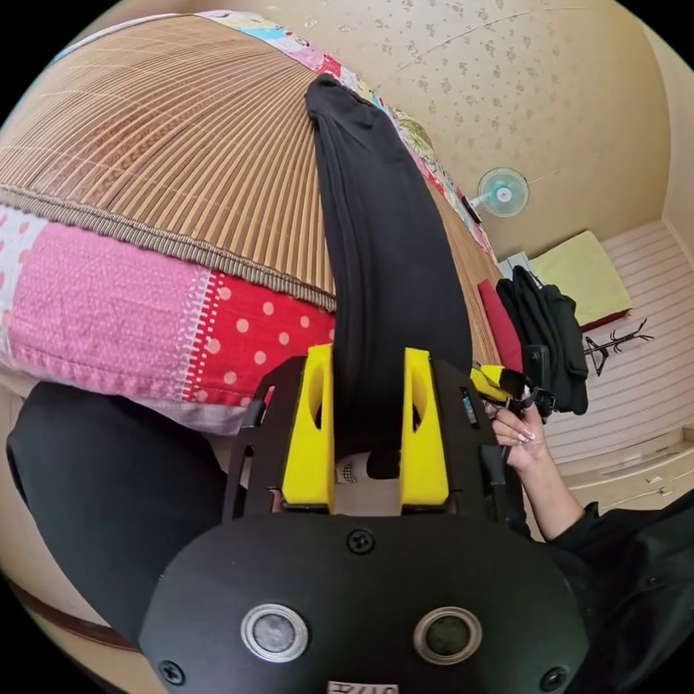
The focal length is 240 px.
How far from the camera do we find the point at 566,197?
5.165 feet

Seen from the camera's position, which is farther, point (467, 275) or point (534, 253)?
point (534, 253)

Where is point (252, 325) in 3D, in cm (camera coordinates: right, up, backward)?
(-6.8, 1.5, -16.8)

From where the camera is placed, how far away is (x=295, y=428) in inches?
3.17

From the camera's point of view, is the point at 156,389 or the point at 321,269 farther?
the point at 321,269

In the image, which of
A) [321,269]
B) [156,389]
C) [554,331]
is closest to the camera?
[156,389]

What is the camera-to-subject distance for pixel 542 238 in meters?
2.14

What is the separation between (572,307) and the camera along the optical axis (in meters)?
0.65

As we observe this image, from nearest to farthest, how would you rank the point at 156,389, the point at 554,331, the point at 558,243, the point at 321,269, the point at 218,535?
the point at 218,535, the point at 156,389, the point at 321,269, the point at 554,331, the point at 558,243

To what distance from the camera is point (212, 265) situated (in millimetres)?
151

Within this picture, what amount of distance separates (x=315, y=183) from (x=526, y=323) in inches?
28.89

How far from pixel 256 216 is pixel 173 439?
0.20 metres

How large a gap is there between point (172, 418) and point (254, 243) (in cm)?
15.2

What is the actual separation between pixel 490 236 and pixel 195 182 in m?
2.89

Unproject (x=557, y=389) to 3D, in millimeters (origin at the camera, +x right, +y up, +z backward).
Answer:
(642, -128, -553)

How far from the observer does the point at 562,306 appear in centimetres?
62.0

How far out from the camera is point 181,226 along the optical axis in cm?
14.1

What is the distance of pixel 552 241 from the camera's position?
2.14 m

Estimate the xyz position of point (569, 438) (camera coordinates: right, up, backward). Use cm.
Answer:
(262.3, -108.3, -195.4)

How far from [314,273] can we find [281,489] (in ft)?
0.61

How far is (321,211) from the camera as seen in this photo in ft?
0.84

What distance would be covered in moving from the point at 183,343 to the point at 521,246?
3.32 metres

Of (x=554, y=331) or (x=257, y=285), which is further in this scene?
(x=554, y=331)
